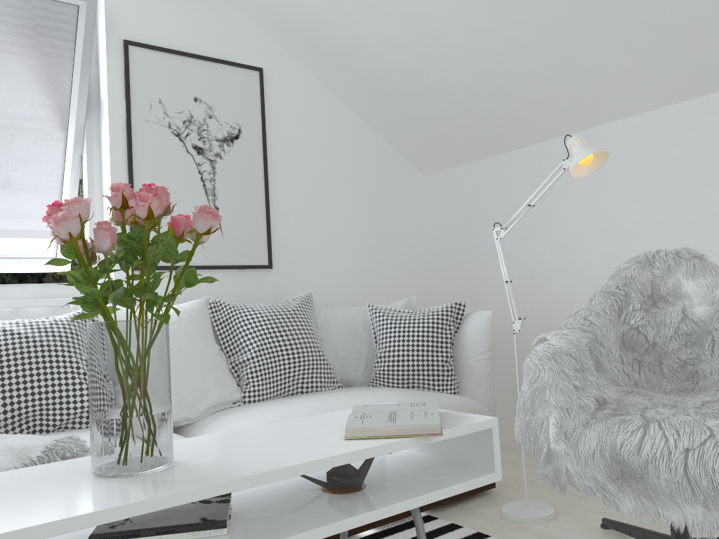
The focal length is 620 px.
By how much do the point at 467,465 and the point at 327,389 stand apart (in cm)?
110

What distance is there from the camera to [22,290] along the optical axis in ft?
8.79

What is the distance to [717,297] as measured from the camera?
207 centimetres

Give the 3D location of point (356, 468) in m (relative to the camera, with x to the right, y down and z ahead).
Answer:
(-0.01, 0.55, 1.72)

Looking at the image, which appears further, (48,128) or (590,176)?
(590,176)

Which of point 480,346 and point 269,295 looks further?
point 269,295

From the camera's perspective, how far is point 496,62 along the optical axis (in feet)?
9.53

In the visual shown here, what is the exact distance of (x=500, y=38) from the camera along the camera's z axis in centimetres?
277

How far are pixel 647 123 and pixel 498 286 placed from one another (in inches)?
45.6

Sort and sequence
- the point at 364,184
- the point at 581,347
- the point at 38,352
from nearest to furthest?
1. the point at 581,347
2. the point at 38,352
3. the point at 364,184

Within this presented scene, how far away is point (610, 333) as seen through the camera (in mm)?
2157

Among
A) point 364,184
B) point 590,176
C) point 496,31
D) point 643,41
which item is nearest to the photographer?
point 643,41

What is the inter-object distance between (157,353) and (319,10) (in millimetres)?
2296

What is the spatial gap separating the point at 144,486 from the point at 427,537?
1315 mm

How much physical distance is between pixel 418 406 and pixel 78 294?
6.11 feet

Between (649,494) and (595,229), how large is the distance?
1693mm

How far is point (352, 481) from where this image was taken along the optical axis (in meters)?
1.47

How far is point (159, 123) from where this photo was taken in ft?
9.69

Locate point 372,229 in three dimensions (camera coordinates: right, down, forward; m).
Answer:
(0.08, -0.24, 3.69)

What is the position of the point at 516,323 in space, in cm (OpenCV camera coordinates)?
(60, 21, 239)

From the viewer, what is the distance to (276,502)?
1458mm

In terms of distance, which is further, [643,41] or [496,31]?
[496,31]

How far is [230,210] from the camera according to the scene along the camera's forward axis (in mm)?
3141
